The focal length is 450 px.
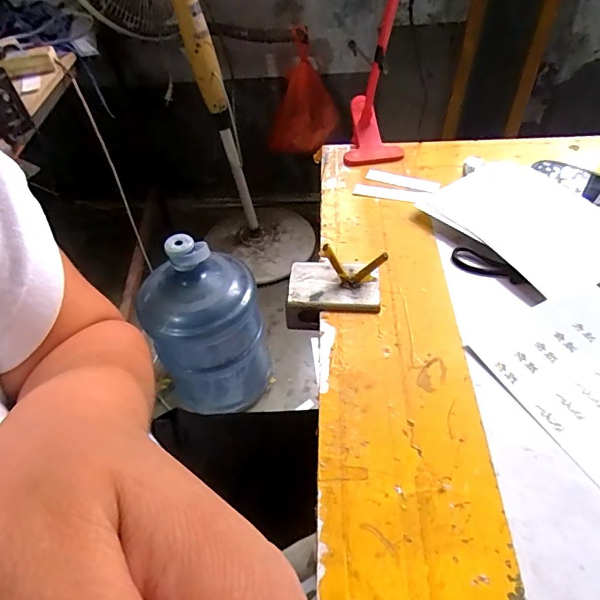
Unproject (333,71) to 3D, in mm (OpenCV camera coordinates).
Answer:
(105, -729, 1422)

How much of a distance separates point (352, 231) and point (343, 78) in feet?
3.723

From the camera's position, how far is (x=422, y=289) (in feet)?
1.306

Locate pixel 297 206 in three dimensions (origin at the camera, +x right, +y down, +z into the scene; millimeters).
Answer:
(-7, -342, 1628)

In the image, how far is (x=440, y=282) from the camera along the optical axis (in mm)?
406

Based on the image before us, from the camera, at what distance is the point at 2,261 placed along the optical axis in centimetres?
22.6

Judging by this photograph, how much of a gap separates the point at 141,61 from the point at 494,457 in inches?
58.95

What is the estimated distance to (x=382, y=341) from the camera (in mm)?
360

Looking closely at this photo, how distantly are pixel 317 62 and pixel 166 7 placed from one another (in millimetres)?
528

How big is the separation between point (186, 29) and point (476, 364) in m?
1.090

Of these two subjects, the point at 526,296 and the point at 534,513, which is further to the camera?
the point at 526,296

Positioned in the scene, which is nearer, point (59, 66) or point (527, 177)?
point (527, 177)

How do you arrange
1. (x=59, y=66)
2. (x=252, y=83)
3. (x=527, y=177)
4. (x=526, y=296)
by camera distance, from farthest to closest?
(x=252, y=83) > (x=59, y=66) > (x=527, y=177) > (x=526, y=296)

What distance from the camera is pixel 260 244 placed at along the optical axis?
1.481 meters

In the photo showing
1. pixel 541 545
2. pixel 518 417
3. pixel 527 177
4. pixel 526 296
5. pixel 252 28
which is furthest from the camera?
pixel 252 28

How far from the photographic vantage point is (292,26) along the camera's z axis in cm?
130.3

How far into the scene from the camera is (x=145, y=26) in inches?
40.69

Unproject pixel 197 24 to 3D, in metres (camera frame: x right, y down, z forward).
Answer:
(-0.245, -0.658, 1.064)

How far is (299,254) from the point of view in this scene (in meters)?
1.458

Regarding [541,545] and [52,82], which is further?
[52,82]

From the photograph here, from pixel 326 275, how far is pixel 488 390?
16.5cm

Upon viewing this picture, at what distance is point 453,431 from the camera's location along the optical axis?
0.998 feet

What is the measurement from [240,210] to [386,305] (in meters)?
1.297
